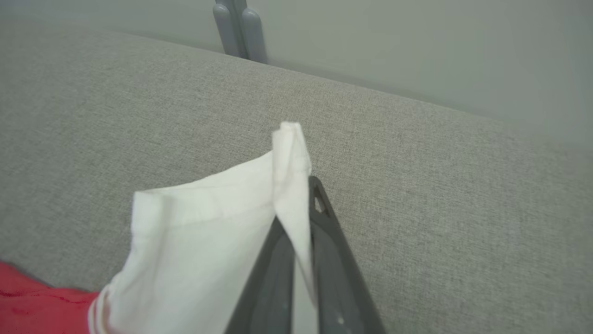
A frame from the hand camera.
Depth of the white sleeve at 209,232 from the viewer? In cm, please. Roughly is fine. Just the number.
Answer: 14
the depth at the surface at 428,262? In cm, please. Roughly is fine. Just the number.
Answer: 15
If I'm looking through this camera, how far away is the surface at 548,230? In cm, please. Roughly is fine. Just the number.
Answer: 16
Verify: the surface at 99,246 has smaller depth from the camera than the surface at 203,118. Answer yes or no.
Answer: Yes.
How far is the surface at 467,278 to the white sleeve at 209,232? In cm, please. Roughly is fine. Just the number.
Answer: 17
